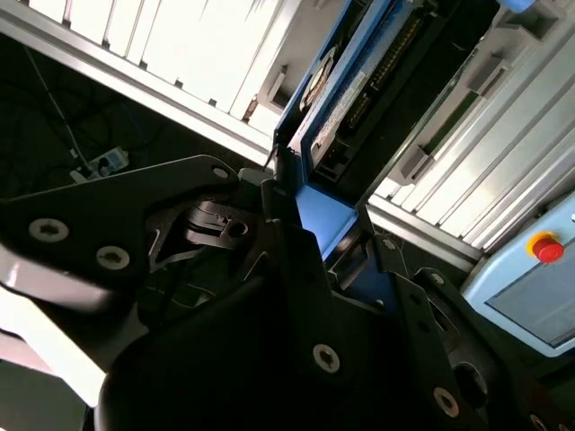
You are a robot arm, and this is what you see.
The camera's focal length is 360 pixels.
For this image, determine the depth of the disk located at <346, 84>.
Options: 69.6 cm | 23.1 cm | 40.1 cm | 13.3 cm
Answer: 13.3 cm
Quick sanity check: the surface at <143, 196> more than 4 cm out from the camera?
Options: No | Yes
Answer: Yes
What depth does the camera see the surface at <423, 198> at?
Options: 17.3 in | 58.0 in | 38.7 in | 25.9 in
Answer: 17.3 in
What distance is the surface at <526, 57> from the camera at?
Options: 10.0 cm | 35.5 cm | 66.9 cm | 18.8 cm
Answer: 35.5 cm
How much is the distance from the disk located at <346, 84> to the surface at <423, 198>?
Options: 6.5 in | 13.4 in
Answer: 13.4 in
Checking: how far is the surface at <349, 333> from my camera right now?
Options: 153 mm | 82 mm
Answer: 82 mm
